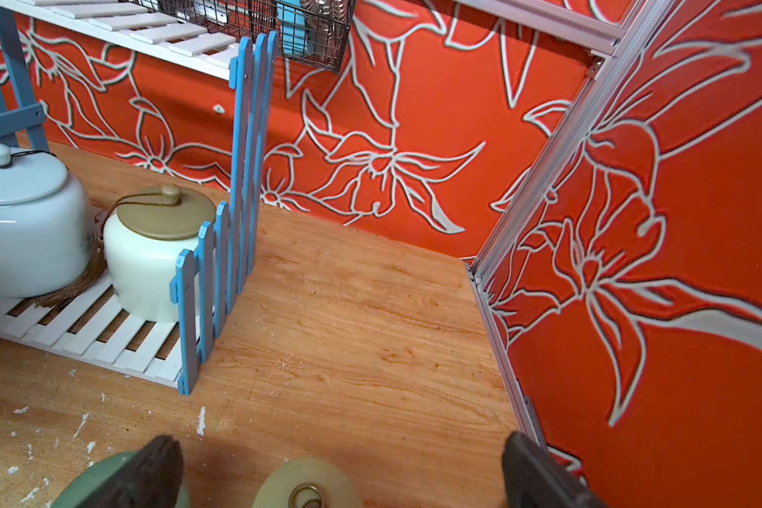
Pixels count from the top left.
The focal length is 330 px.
Relative to the camera, the cream squat canister at (150, 265) sits at a depth of 34 centimetres.
Compared with the fingertips, the cream squat canister at (150, 265) sits off to the side by 19 centimetres left.
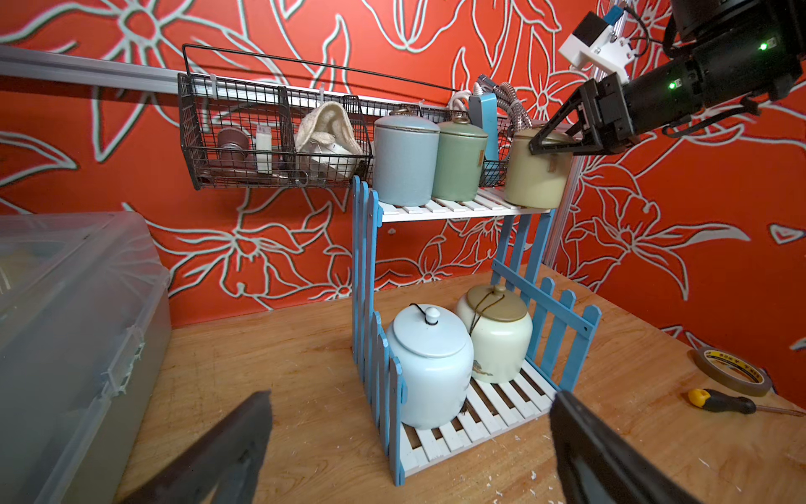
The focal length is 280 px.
Relative to the camera, the blue-grey jar at (405, 166) sits at a depth of 32 centimetres.
Compared with the fingertips, the small cream jar at (534, 179) sits off to the side by 17 centimetres right.
